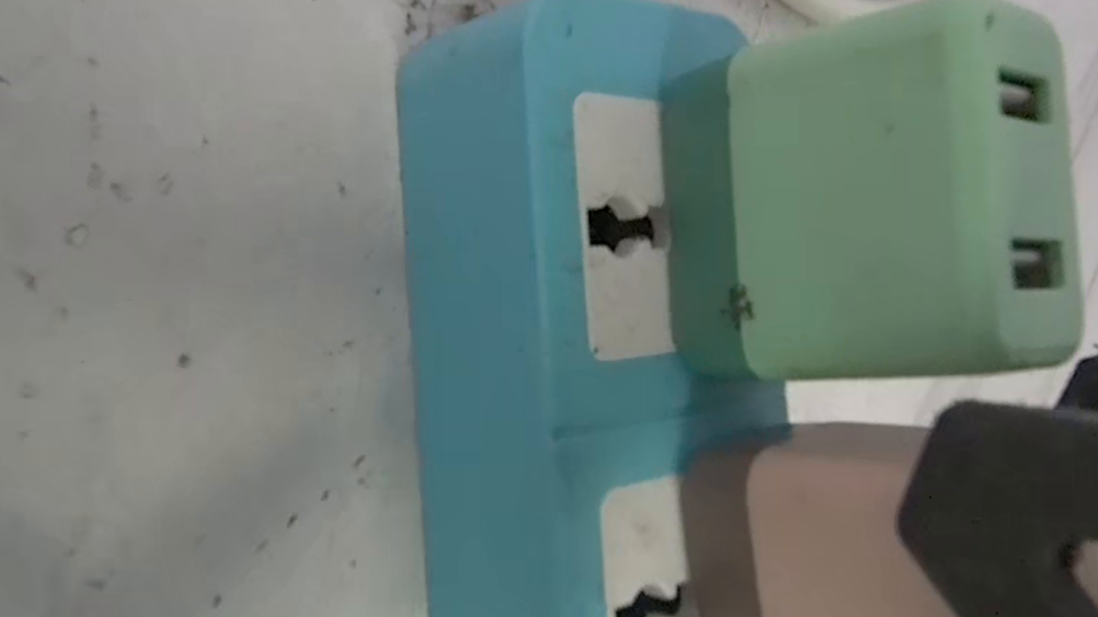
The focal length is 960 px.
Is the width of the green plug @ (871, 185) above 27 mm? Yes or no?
yes
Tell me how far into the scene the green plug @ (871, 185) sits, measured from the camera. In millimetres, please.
In camera coordinates, the green plug @ (871, 185) has a depth of 111 mm.
